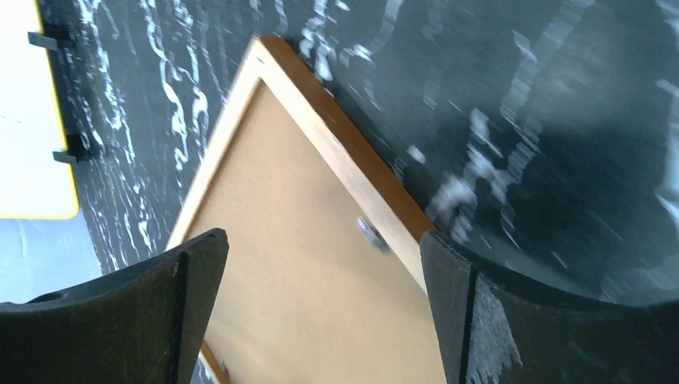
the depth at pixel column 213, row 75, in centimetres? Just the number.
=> 25.2
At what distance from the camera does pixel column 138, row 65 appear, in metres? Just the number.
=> 0.320
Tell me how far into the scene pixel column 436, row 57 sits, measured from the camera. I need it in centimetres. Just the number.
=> 15.0
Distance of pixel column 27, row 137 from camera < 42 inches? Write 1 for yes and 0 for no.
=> 1
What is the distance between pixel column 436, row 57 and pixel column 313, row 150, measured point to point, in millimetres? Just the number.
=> 84
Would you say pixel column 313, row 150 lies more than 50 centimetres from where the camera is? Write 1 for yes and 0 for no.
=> 0
